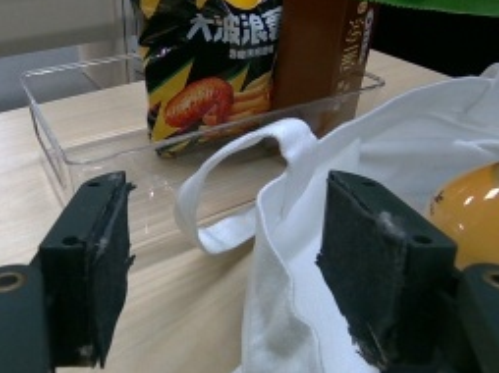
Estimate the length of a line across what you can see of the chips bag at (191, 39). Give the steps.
Actual size ≈ 10.4 cm
Endpoints: (140, 39), (276, 39)
Size in the image = 276 - 140 = 136 px
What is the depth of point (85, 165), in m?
0.238
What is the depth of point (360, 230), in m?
0.075
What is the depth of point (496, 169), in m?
0.133
